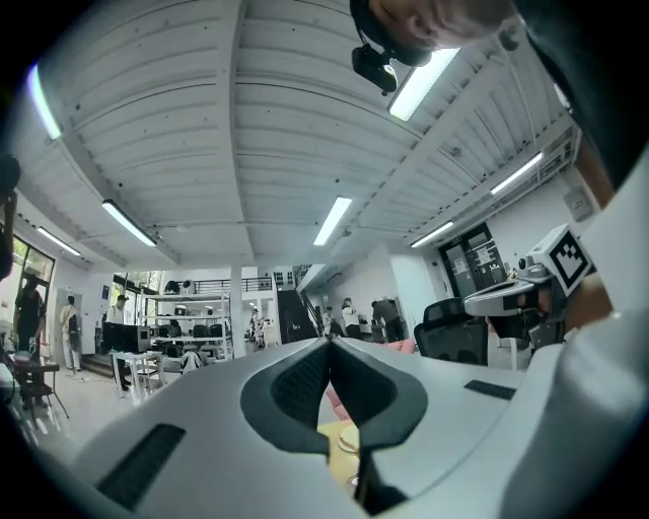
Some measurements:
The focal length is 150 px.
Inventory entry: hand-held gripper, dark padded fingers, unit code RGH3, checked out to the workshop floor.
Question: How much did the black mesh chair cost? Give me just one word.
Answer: Unknown

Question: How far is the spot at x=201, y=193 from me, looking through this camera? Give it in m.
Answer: 1.61 meters

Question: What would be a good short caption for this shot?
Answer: Gripper's view of a busy workshop

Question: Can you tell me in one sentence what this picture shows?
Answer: A wide-angle view from a gripper with dark padded jaws looks out over a bright, busy workshop with shelves, chairs and several people.

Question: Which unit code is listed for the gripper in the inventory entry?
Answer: RGH3

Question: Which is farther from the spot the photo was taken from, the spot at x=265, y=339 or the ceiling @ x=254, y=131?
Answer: the spot at x=265, y=339

